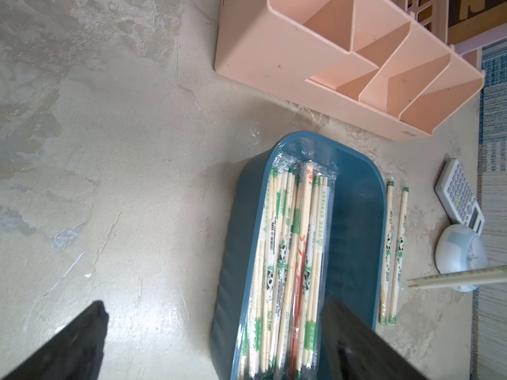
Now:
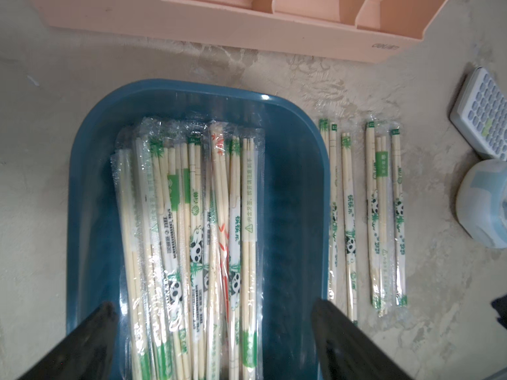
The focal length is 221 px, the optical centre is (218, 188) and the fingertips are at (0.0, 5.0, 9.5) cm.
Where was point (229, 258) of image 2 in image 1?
[306, 261]
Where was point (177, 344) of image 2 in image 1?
[266, 322]
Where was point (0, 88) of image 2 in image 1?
[177, 107]
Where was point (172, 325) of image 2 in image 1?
[265, 306]
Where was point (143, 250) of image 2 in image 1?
[259, 243]
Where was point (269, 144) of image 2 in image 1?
[337, 184]
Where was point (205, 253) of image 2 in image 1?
[286, 255]
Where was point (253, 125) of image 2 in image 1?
[331, 169]
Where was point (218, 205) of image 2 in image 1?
[302, 220]
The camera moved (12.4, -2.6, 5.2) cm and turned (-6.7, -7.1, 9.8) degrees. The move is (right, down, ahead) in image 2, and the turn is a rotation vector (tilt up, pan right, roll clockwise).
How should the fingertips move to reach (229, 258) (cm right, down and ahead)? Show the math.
Same point in image 1: (306, 261)
Lens distortion: small
Without the rotation = (306, 261) rotated by (6.7, 7.1, -9.8) degrees = (346, 218)
Parallax in x = 346 − 229 = 117 px
Pixels from centre = 346 − 218 = 128 px
Depth = (focal length × move right − pixels from centre × move ahead) / parallax = (221 × 12.4 − 128 × 5.2) / 117 = (2740.4 − 665.6) / 117 = 2074.8 / 117 = 17.7 cm
Right of the camera ≈ 0.9 cm
Down from the camera ≈ 5.3 cm
Offset = (right, down, depth) − fingertips = (0.9, 5.3, 17.7) − (0.0, 5.0, 9.5) = (0.9, 0.3, 8.2) cm
If I closed now, would that point be between the fingertips? no
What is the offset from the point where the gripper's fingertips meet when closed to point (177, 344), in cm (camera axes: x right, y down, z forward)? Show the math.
Same point in image 1: (266, 322)
Lens distortion: small
Without the rotation = (266, 322) rotated by (6.7, 7.1, -9.8) degrees = (312, 282)
Parallax in x = 312 − 177 = 135 px
Pixels from centre = 312 − 218 = 94 px
Depth = (focal length × move right − pixels from centre × move ahead) / parallax = (221 × 12.4 − 94 × 5.2) / 135 = (2740.4 − 488.8) / 135 = 2251.6 / 135 = 16.7 cm
Right of the camera ≈ -3.1 cm
Down from the camera ≈ 11.1 cm
Offset = (right, down, depth) − fingertips = (-3.1, 11.1, 16.7) − (0.0, 5.0, 9.5) = (-3.1, 6.1, 7.2) cm
If I closed now, would that point be between the fingertips? no
